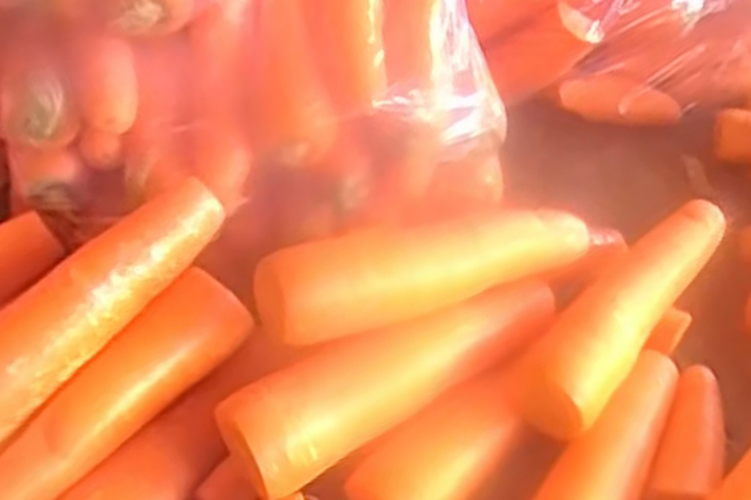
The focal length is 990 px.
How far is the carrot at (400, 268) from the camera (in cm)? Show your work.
Opposite edges: (256, 308), (587, 225)
Physical size ≈ 21.5 cm
Size in the image = √((587 - 256)² + (308 - 225)²) = 341 px
Distance from the camera = focal length × physical size / size in the image = 990 × 21.5 / 341 = 62.4 cm
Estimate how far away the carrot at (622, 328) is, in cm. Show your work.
Opposite edges: (697, 200), (534, 427)
Physical size ≈ 18.6 cm
Size in the image = √((697 - 534)² + (427 - 200)²) = 279 px
Distance from the camera = focal length × physical size / size in the image = 990 × 18.6 / 279 = 66.0 cm
